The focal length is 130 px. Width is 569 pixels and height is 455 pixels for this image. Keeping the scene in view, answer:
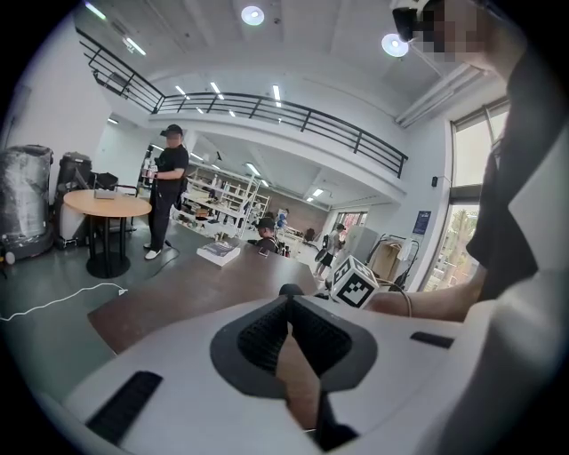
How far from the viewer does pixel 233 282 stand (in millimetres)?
622

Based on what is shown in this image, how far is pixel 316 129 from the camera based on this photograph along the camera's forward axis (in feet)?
8.384

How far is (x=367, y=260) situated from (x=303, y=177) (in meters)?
3.134

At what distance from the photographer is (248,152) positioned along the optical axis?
3.484 metres

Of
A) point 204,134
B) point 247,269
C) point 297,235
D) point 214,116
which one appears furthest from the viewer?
point 297,235

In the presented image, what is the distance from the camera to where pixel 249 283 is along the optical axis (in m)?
0.672

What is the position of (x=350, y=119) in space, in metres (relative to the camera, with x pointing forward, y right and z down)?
(2.486, 1.499, -2.613)

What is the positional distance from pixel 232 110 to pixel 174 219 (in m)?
3.264

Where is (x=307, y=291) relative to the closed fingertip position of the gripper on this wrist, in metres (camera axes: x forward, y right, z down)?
(0.688, 0.116, 0.343)

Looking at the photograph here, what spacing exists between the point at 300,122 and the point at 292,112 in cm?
32.9

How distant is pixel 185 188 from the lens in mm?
1559

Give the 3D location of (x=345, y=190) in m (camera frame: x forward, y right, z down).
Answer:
(3.948, 1.821, -1.222)

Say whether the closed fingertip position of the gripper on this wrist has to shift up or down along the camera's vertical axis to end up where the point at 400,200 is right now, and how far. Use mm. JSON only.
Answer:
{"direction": "up", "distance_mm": 698}

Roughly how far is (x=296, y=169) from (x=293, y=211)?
1.751 meters

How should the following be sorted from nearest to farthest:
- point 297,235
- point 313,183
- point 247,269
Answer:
point 247,269
point 313,183
point 297,235

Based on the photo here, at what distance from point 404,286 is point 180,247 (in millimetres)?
3795

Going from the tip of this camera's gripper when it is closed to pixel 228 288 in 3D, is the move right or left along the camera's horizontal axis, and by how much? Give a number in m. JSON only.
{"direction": "left", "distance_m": 0.282}

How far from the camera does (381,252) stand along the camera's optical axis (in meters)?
2.259

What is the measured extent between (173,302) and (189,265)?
0.270 metres

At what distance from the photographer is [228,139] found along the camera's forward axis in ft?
9.100

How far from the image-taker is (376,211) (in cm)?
335.5

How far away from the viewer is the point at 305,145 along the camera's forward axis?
240.9cm

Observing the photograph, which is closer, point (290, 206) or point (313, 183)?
point (313, 183)

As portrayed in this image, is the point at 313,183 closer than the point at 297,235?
Yes

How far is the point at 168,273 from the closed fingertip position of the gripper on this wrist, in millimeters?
640

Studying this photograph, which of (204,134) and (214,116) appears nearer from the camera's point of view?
(214,116)

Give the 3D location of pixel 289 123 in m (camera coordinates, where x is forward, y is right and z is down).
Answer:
(2.550, 0.042, -2.389)
